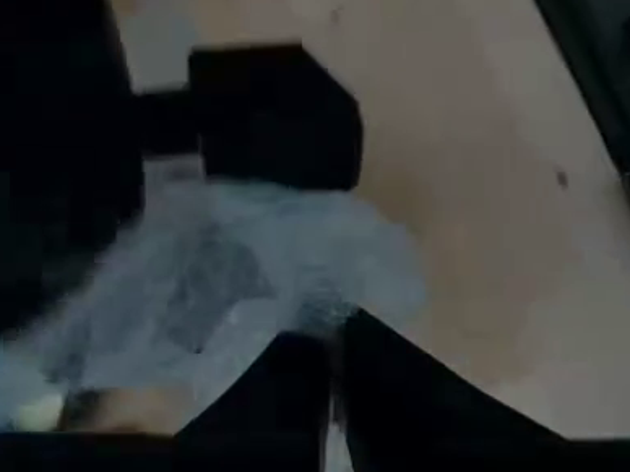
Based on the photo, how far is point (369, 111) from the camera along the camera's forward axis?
305 mm

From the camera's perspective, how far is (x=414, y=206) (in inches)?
11.59

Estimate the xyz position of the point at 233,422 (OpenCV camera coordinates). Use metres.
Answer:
(-0.010, 0.022, 0.060)

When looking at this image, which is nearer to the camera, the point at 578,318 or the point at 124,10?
the point at 578,318

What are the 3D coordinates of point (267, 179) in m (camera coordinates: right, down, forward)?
(-0.012, -0.014, 0.132)

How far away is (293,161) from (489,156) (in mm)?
186

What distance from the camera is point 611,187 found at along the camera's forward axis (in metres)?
0.271

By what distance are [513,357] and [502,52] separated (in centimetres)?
16.2

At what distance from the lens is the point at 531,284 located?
0.906ft

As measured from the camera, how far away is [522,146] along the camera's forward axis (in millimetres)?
283

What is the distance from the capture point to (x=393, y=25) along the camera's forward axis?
30.6 centimetres

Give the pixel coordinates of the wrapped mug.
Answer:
(220, 286)

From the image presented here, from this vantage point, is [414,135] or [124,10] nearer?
[414,135]

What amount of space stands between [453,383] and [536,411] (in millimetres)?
230

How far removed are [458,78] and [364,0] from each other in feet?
0.244

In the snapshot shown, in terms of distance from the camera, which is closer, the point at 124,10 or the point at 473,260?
the point at 473,260

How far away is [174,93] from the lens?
0.131 meters

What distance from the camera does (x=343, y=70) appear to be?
311 mm
